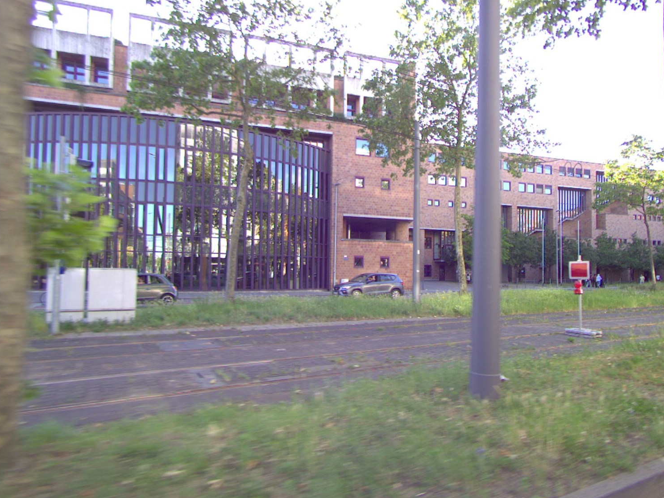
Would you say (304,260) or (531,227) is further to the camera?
(531,227)

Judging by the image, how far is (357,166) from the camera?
125 feet

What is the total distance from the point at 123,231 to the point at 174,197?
3.93 m

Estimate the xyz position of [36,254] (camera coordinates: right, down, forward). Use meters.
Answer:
(-1.93, 0.04, 2.98)

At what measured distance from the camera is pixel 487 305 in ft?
14.7

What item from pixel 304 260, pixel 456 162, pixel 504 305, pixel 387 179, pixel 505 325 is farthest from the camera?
pixel 387 179

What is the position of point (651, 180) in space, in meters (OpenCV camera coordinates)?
(21.61, -4.44, 28.73)

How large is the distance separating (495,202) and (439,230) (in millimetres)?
66413

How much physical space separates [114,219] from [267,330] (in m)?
7.35

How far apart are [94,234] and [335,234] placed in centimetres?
3392

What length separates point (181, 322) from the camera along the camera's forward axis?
11869 mm

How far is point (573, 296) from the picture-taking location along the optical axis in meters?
19.6

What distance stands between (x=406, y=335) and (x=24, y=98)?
8756 mm

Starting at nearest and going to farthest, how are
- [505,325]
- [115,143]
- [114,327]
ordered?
[114,327] < [505,325] < [115,143]

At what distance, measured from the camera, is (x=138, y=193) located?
3059cm

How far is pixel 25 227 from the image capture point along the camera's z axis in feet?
8.96

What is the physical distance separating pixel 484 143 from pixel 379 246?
111ft

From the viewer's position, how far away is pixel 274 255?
33921mm

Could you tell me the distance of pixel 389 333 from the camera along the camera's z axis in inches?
418

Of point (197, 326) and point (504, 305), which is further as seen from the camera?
point (504, 305)

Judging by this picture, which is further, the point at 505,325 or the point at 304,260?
the point at 304,260

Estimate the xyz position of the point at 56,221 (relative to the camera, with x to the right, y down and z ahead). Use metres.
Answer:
(-1.98, -0.19, 3.28)

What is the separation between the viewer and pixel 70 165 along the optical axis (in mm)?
3306
